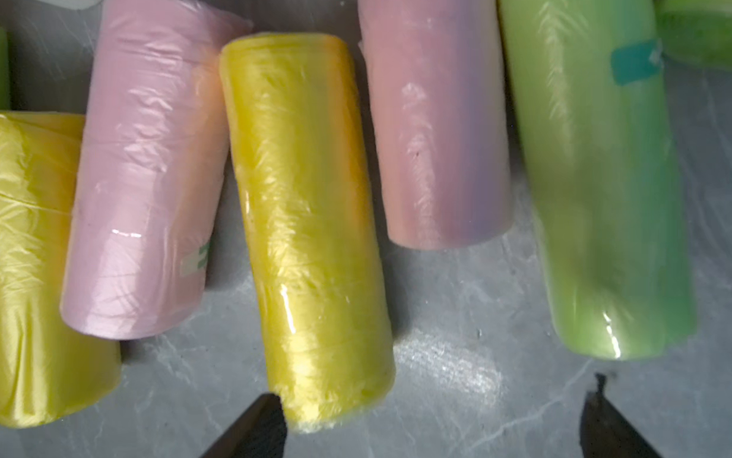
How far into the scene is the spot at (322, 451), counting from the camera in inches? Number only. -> 8.7
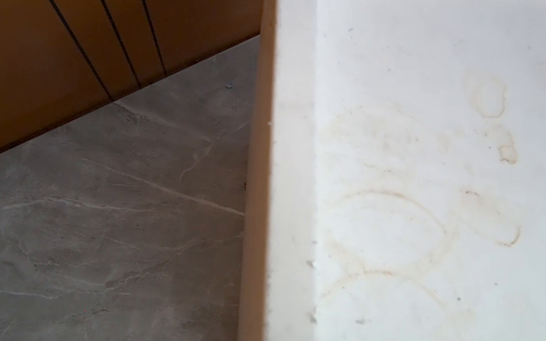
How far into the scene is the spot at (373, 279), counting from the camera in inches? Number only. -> 4.4
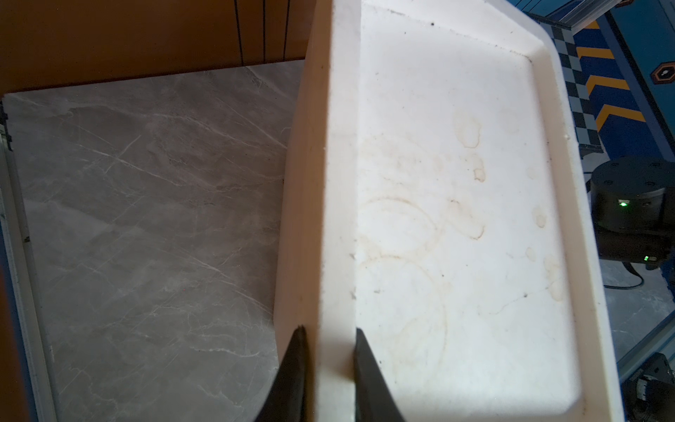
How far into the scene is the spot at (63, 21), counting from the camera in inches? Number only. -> 10.4
